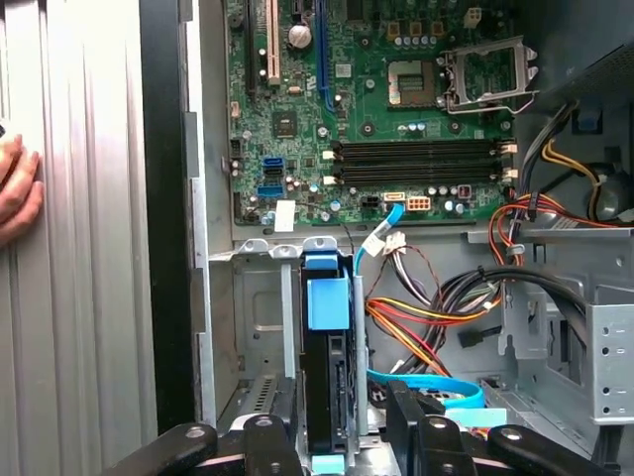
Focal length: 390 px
The breadth of the processor chip at (412, 84) is about 1.5 inches.
The processor chip at (412, 84) and the motherboard at (370, 104) are 1.6 inches apart.
